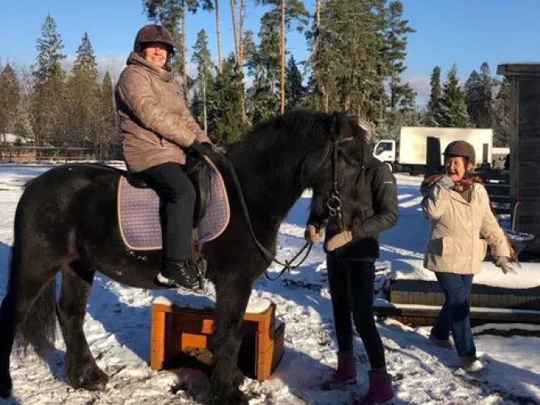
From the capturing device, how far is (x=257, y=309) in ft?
13.9

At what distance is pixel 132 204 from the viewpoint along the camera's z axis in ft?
12.2

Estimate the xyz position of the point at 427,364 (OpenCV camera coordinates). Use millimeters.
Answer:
(1423, 1463, 4730)

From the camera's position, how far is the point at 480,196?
462 cm

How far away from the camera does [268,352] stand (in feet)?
13.9

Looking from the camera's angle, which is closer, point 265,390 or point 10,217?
point 265,390

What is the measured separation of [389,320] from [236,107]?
2761cm

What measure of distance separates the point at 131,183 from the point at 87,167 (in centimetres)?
54

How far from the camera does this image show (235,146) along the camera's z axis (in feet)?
12.6

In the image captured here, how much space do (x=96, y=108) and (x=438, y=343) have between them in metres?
51.0

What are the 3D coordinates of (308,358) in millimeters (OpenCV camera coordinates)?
(356, 1425, 4806)

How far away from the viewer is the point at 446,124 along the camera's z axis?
159ft

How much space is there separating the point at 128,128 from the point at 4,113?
57.0 meters

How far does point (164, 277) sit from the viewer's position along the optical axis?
3729 millimetres

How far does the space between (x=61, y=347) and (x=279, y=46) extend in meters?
31.3

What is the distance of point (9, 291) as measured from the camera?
3943mm

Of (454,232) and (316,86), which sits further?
(316,86)

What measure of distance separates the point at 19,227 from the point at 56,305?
790 mm

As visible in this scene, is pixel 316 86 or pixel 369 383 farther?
pixel 316 86

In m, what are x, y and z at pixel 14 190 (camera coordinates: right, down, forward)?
(-9.77, -0.45, 20.24)

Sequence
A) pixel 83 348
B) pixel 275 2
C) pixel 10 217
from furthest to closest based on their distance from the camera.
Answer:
1. pixel 275 2
2. pixel 10 217
3. pixel 83 348

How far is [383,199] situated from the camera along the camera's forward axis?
3854 millimetres

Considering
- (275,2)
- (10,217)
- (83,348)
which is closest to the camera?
(83,348)
